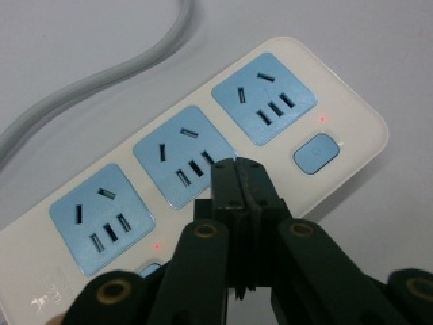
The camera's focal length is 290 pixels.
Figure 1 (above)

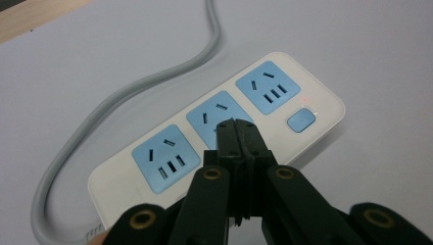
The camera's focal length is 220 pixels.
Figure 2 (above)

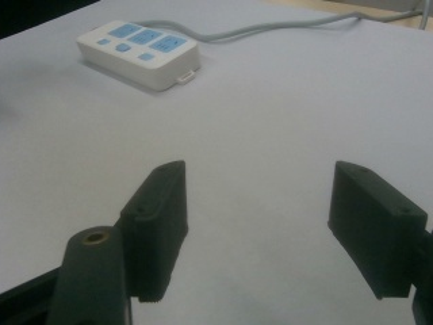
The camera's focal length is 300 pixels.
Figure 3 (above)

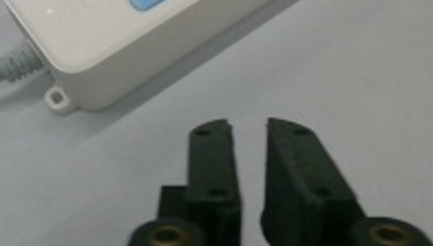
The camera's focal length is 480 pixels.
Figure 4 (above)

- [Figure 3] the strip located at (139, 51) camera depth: 33.0cm.
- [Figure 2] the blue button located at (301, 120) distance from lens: 14.4cm.
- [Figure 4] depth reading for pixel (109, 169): 19.3cm.
